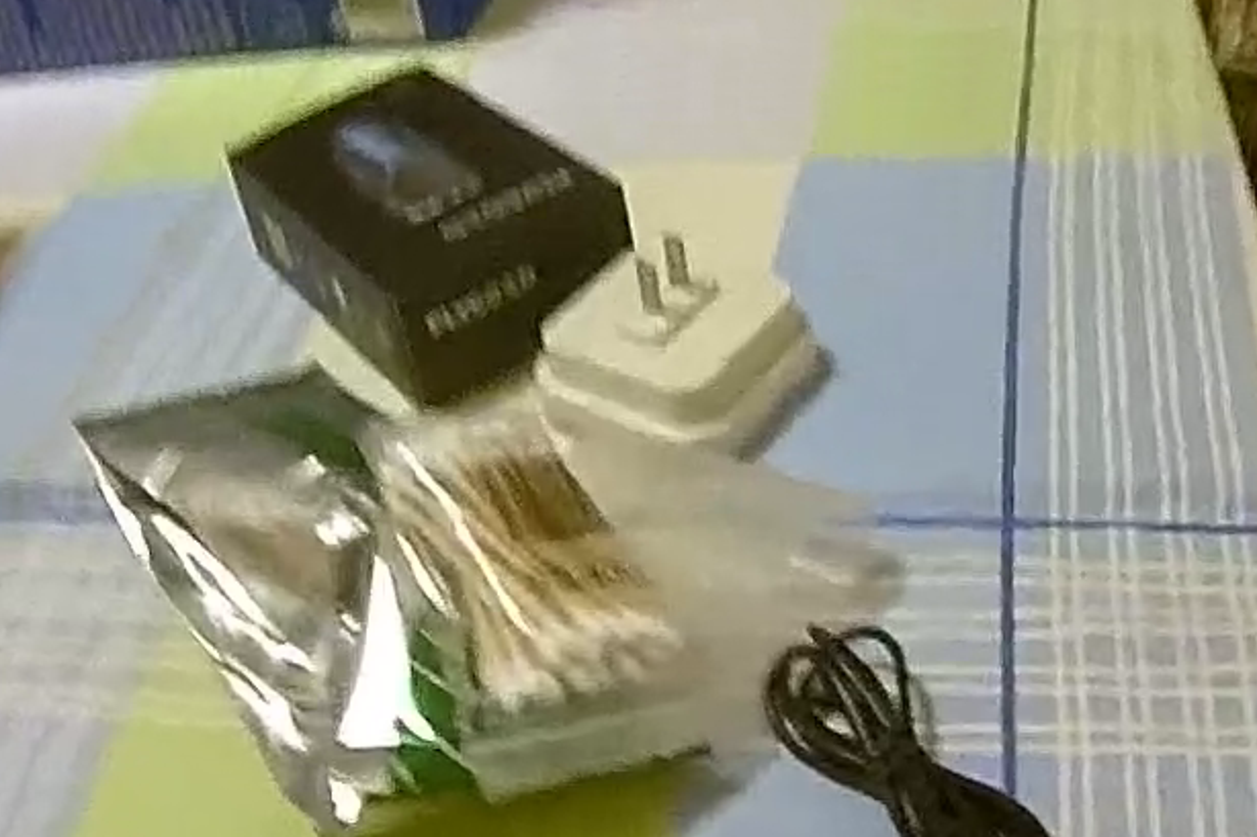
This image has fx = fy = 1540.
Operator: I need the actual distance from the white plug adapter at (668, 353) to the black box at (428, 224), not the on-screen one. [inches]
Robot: Approximately 3.4 inches.
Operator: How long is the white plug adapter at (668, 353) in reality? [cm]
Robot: Approximately 7.0 centimeters.
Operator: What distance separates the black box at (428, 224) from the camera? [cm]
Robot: Approximately 43.0 centimeters.
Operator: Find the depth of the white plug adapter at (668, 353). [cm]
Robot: Approximately 40.5 centimeters.
